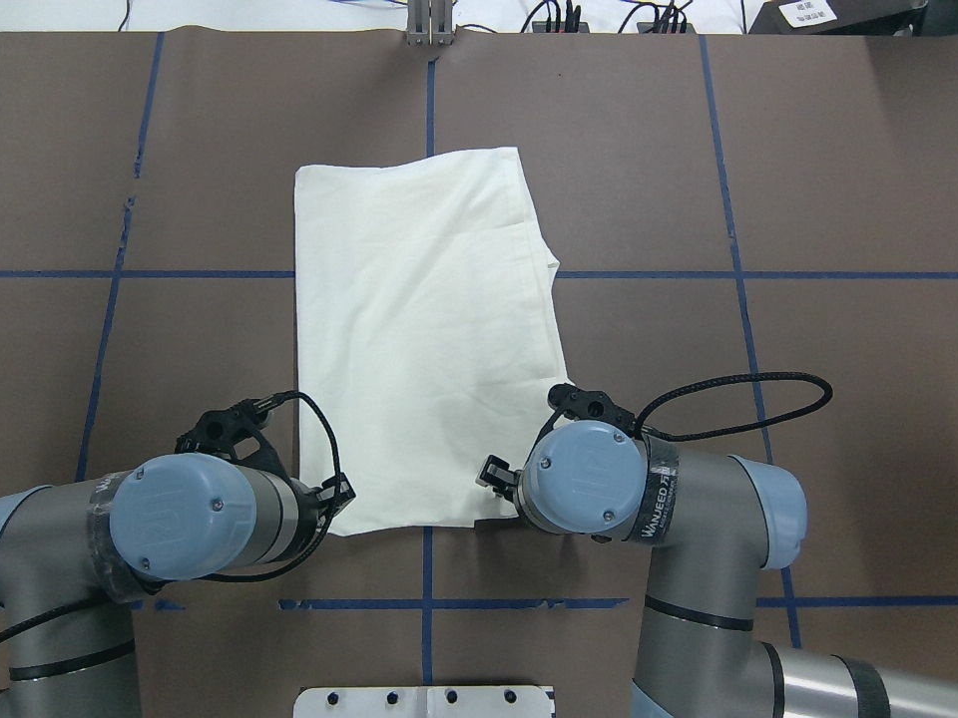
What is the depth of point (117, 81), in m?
1.01
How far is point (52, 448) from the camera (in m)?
0.82
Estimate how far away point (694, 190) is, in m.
0.95
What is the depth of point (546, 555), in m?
0.78
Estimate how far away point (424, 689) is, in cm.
70.4
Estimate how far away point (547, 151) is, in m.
0.97
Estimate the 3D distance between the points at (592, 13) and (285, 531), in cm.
105.2
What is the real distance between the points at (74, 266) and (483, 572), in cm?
64.2
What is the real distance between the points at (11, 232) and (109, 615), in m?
0.67
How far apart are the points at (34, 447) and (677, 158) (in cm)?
90.4
